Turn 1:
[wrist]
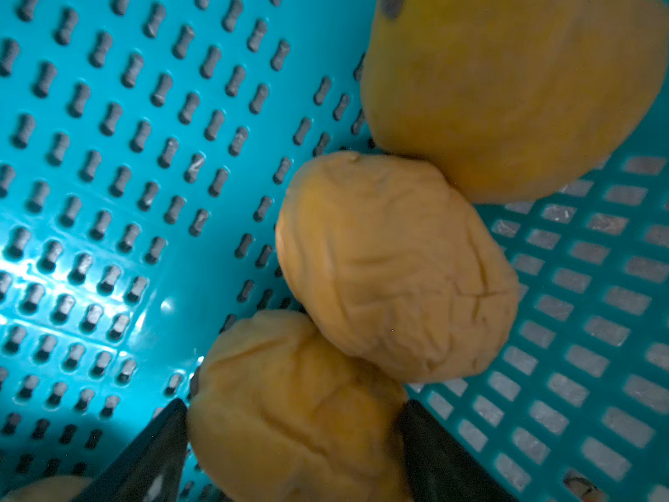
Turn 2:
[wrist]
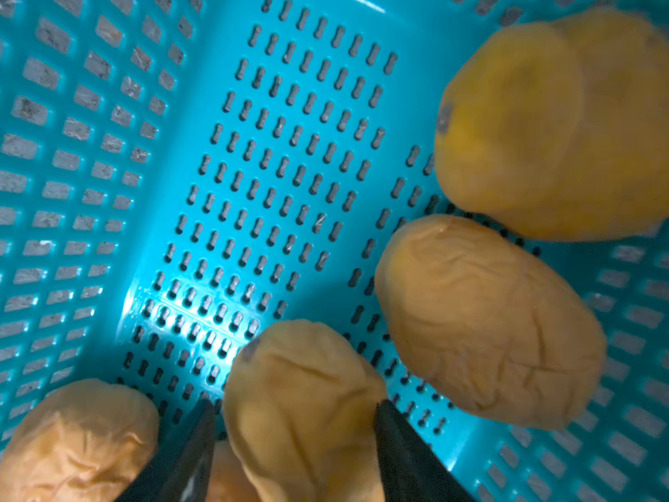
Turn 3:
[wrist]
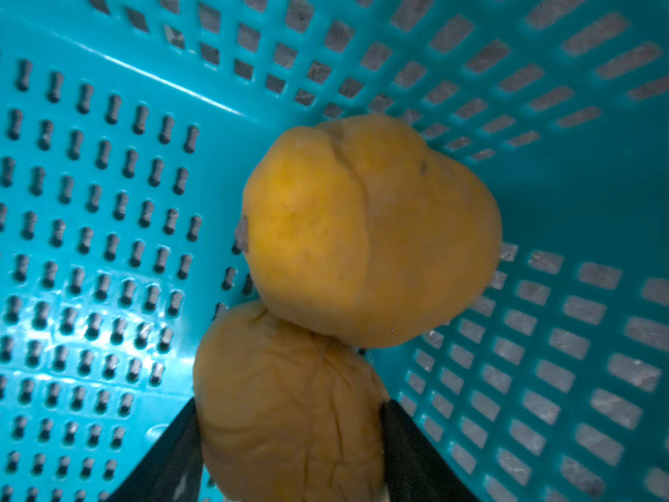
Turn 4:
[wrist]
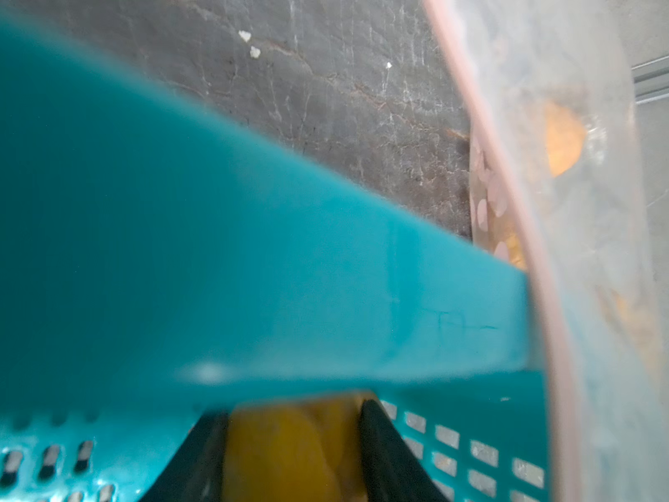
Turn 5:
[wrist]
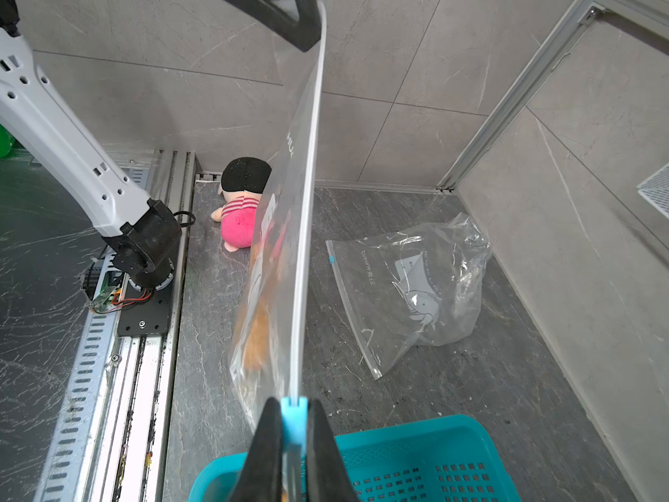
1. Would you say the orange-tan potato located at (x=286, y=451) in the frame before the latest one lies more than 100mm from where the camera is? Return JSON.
{"value": false}
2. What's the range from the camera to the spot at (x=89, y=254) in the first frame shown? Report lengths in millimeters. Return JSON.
{"value_mm": 83}
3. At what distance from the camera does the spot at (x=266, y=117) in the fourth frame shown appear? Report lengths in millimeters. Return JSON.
{"value_mm": 128}
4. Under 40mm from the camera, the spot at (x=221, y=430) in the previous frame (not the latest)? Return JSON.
{"value": false}
